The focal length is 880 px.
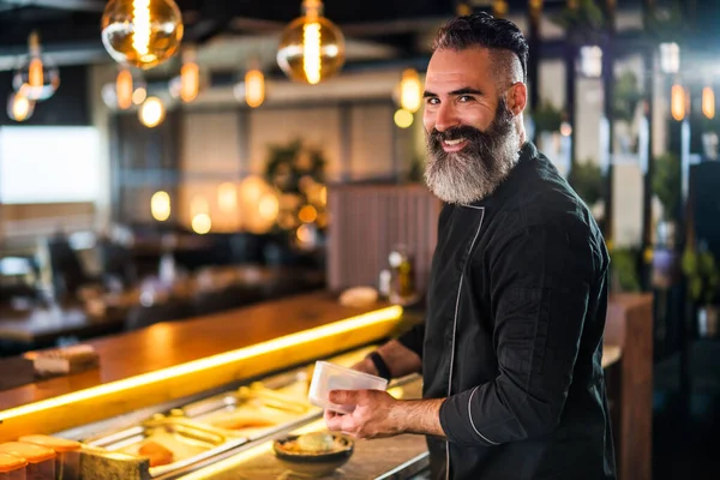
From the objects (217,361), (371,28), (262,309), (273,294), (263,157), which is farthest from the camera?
(263,157)

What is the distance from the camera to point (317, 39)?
11.9 feet

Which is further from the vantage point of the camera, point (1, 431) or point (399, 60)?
point (399, 60)

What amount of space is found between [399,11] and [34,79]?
417cm

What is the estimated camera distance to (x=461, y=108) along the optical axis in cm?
193

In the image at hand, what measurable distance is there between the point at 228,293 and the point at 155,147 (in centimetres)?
847

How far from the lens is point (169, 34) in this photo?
2.85 metres

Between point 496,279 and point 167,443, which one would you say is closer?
point 496,279

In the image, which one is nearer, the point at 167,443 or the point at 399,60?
the point at 167,443

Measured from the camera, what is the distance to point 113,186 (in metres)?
13.9

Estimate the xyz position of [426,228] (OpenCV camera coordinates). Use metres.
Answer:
(0.33, -0.06, 4.37)

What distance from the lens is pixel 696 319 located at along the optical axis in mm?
6633

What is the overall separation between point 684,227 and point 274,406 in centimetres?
458

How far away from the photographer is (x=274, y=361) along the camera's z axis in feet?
10.5

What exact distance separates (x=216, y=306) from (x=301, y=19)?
2.30 meters

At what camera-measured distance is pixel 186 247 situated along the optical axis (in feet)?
37.5

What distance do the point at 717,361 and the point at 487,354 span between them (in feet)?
17.8

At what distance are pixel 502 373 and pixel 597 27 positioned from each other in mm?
4173

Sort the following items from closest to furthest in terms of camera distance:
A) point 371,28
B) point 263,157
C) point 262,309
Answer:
point 262,309 → point 371,28 → point 263,157

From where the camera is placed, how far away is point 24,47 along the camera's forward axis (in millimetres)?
8430

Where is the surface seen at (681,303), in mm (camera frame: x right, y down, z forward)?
(2367, 464, 6523)

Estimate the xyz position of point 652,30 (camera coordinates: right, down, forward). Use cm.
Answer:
(188, -134, 568)

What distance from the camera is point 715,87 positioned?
21.5 feet
